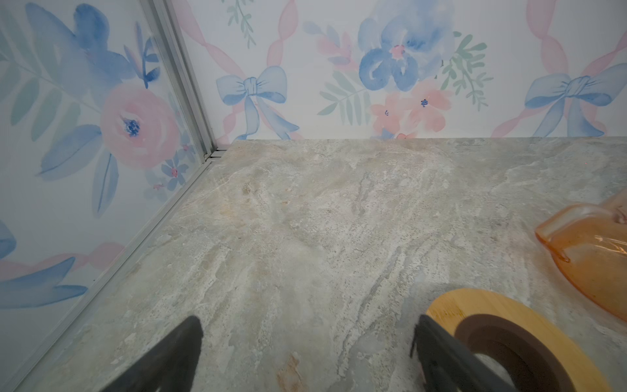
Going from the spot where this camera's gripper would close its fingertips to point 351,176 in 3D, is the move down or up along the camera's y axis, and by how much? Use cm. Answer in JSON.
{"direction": "up", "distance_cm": 8.6}

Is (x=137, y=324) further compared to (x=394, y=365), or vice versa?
(x=137, y=324)

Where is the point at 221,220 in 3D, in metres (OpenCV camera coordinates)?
(-0.116, 0.025, 0.292)

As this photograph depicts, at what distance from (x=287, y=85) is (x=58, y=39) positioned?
302mm

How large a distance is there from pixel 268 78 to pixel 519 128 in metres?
0.488

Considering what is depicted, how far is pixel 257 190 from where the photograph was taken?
1.108 feet

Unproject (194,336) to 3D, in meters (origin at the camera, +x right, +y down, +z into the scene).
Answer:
(-0.045, 0.051, 0.087)

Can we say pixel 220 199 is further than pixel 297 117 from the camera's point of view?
No

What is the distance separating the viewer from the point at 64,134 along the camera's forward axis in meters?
0.254

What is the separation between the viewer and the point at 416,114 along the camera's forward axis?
16.73 inches

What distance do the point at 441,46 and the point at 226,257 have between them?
44.7 cm

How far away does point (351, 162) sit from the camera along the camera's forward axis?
0.381m

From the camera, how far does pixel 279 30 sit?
14.83 inches

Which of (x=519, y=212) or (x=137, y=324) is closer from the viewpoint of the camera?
(x=137, y=324)

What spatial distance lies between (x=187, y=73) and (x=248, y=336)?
44.7cm

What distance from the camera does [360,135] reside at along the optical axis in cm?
45.7

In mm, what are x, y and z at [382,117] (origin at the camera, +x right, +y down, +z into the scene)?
(146, -154, 437)

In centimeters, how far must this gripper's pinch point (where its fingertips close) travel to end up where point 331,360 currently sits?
9.8

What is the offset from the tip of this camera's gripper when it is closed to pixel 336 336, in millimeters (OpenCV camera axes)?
(23, 53, 84)

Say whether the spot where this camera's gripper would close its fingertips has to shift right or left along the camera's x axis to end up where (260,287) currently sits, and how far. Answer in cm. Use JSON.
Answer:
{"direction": "left", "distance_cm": 4.7}

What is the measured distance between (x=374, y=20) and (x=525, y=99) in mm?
301

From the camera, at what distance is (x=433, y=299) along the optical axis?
0.197m

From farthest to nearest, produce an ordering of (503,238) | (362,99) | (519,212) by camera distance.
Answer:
(362,99)
(519,212)
(503,238)

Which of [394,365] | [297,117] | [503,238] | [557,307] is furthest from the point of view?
[297,117]

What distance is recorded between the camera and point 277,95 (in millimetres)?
438

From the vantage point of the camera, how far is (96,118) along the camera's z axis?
0.288 metres

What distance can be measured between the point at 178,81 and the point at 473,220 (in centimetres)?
52.1
